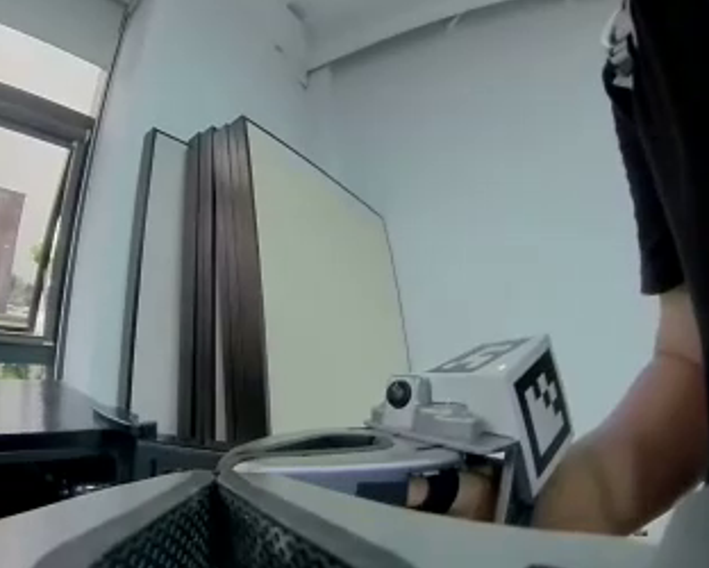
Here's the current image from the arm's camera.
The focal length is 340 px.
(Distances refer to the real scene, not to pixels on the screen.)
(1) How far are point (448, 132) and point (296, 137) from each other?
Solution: My estimate is 0.69 metres.
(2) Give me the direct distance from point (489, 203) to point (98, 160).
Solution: ~1.46 metres
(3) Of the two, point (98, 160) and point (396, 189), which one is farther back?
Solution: My answer is point (396, 189).
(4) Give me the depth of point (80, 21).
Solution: I'd estimate 0.85 metres.
